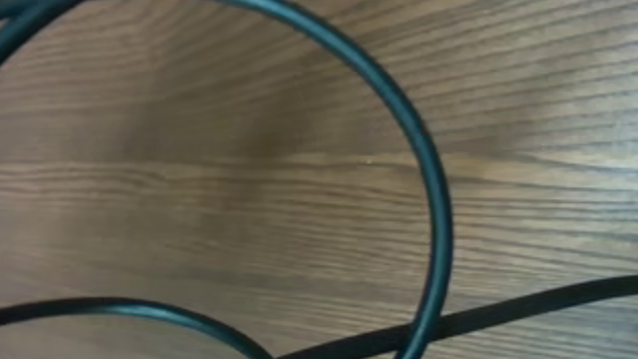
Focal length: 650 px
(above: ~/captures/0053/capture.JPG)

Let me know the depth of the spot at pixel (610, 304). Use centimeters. 28.7 cm
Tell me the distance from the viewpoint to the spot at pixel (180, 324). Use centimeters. 44.8 cm
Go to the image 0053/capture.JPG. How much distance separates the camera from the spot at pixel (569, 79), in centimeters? 30.2 cm
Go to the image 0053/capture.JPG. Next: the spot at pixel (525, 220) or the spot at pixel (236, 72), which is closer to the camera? the spot at pixel (525, 220)
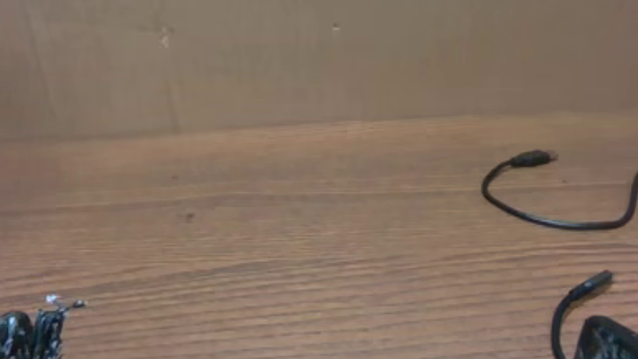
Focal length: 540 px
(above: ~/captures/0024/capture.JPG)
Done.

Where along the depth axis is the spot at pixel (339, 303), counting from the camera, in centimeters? 36.9 cm
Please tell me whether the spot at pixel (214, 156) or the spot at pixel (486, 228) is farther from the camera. the spot at pixel (214, 156)
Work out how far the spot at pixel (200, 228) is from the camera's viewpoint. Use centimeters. 45.6 cm
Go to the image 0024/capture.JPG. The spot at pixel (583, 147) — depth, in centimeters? 53.3 cm
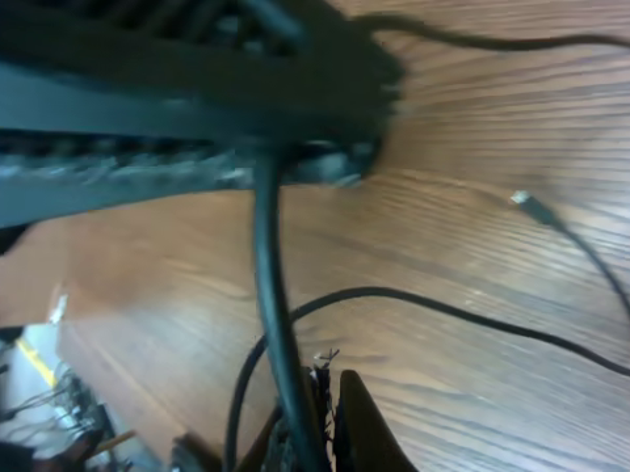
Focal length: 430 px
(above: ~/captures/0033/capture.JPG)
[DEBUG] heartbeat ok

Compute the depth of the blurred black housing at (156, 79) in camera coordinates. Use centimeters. 5.2 cm
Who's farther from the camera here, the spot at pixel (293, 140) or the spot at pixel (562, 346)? the spot at pixel (562, 346)
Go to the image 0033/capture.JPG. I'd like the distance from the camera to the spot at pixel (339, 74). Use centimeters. 6.1 cm
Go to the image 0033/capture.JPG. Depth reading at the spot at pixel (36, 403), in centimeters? 309.6 cm
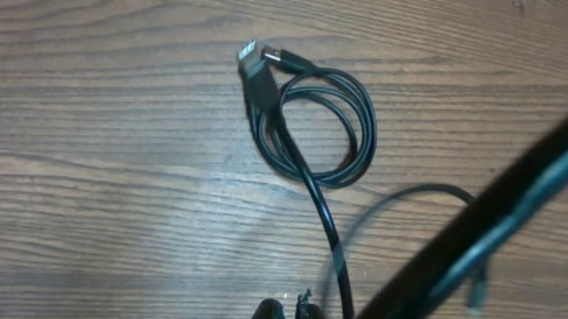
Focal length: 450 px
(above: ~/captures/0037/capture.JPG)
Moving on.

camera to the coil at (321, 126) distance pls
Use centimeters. 34.2 cm
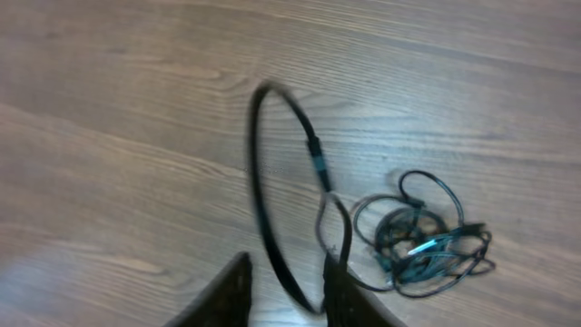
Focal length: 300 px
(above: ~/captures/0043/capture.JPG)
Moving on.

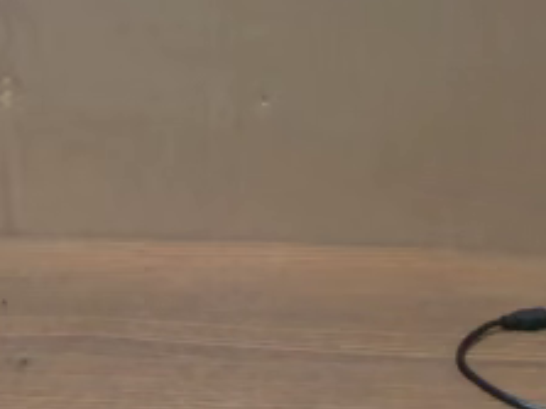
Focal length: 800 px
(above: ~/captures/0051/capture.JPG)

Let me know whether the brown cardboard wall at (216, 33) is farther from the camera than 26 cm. yes
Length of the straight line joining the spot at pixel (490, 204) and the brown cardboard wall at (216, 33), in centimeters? 24.7 cm
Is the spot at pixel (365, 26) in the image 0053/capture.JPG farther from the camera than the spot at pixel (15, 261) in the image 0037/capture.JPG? yes
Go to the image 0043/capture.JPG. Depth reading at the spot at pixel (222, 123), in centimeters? 40.5 cm
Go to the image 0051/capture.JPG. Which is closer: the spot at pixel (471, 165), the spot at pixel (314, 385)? the spot at pixel (314, 385)
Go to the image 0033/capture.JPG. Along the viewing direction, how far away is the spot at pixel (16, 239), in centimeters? 10.0 cm
